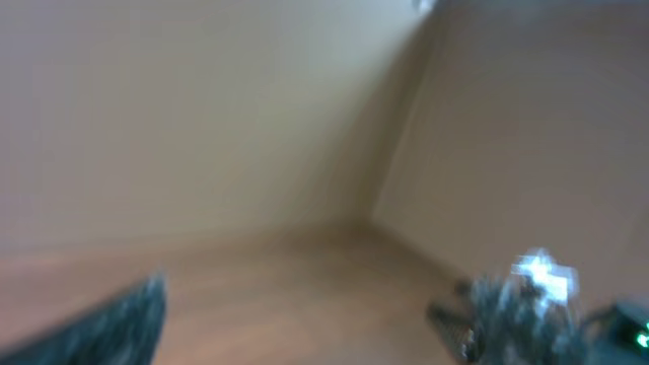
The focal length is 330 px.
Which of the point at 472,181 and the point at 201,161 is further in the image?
the point at 472,181

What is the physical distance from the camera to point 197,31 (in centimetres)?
59.6

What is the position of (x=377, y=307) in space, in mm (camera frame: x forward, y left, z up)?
(739, -118, -279)

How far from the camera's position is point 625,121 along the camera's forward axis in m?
0.738

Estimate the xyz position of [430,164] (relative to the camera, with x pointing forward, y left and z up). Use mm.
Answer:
(1063, -340, 61)

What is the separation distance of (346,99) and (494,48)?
453mm

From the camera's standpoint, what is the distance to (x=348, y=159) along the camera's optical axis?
995 millimetres

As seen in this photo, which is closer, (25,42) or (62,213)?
(25,42)

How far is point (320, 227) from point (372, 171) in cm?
25.6

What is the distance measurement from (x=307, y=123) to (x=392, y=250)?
0.522 meters

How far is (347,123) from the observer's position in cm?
93.9

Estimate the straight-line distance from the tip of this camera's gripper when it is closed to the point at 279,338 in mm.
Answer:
528

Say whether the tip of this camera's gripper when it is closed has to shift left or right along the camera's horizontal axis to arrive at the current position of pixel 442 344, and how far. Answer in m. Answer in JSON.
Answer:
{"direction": "right", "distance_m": 0.241}

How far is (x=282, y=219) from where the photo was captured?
90.1cm

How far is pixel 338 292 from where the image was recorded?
0.759 m

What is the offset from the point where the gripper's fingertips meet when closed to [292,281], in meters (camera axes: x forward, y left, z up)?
(0.657, 0.074, -0.190)

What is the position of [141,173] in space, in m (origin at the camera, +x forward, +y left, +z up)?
(0.617, 0.347, 0.018)

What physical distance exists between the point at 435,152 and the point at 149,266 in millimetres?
850

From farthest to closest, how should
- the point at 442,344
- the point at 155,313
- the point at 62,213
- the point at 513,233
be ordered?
the point at 513,233, the point at 442,344, the point at 62,213, the point at 155,313

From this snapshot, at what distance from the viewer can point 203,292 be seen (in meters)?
0.628

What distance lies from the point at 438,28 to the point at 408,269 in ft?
2.490

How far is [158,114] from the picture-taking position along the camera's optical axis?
1.974ft

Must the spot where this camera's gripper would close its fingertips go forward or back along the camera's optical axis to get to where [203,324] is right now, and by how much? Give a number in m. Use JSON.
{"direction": "forward", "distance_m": 0.451}

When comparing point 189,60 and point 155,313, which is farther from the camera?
point 189,60

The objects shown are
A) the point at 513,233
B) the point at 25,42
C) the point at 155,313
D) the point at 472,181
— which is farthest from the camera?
the point at 472,181

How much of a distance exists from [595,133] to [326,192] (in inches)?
27.12

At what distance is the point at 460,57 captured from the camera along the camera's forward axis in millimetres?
995
